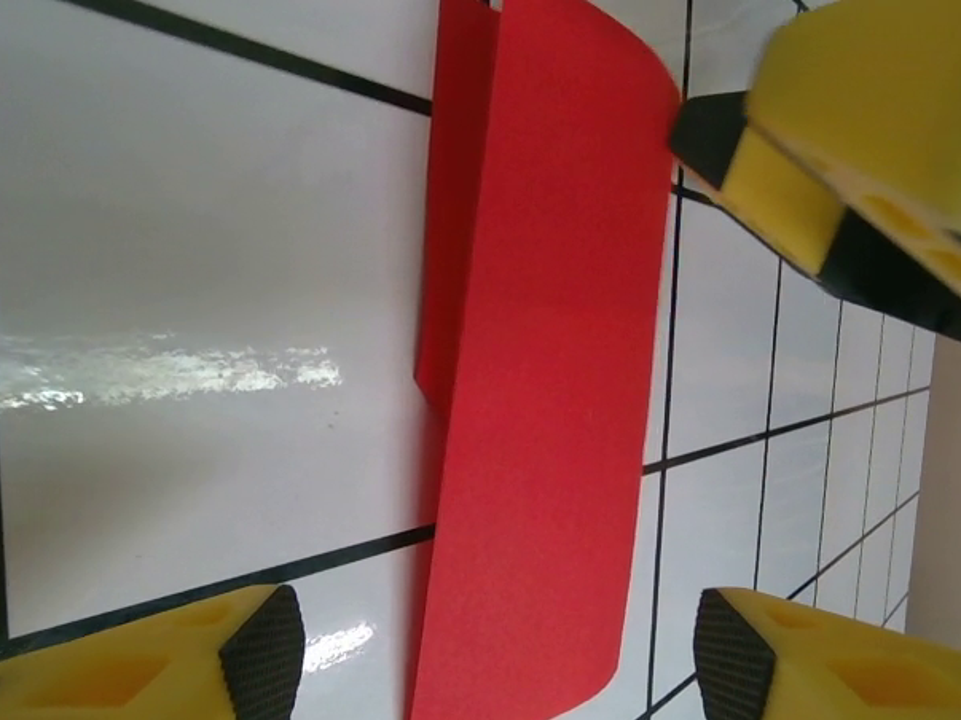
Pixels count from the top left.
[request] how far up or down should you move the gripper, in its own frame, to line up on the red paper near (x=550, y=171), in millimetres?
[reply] up by 50 millimetres
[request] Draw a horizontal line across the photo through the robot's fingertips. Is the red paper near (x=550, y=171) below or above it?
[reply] above
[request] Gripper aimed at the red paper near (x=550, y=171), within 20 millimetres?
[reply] no
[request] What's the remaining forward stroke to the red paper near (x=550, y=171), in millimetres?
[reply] 99 millimetres
